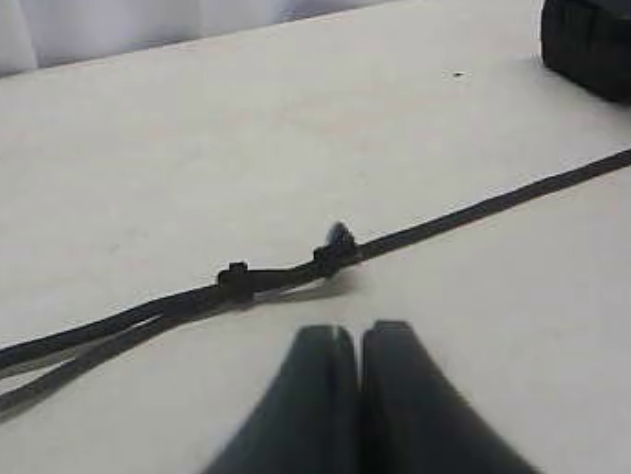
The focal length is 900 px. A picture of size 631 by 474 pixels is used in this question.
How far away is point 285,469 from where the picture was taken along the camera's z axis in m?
0.081

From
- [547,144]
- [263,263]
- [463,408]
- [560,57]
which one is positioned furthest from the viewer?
[560,57]

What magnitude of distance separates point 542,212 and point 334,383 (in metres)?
0.398

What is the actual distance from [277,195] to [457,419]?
0.422m

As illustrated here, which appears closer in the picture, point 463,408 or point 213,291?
point 463,408

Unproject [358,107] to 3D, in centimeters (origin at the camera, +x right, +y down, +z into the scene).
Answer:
(2.8, -8.6, 59.1)

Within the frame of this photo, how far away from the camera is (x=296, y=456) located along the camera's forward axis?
0.083 m

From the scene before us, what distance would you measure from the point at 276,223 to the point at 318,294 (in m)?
0.066

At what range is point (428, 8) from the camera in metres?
0.728

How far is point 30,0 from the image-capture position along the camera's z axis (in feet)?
2.113

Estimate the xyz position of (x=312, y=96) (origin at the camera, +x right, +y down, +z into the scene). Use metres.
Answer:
(-0.002, -0.095, 0.608)

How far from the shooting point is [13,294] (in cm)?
45.1

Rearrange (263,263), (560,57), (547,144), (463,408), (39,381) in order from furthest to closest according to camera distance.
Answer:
(560,57) → (547,144) → (263,263) → (39,381) → (463,408)

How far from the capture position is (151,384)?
39.3 centimetres

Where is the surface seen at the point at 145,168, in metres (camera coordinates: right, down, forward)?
(-0.101, -0.041, 0.544)

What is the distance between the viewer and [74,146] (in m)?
0.570

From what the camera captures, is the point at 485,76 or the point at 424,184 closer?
the point at 424,184

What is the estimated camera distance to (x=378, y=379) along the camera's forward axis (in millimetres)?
99

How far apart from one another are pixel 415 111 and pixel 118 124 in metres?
0.194

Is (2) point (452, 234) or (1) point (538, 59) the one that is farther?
(1) point (538, 59)

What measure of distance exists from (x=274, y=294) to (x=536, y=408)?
0.137 metres

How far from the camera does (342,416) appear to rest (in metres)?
0.092
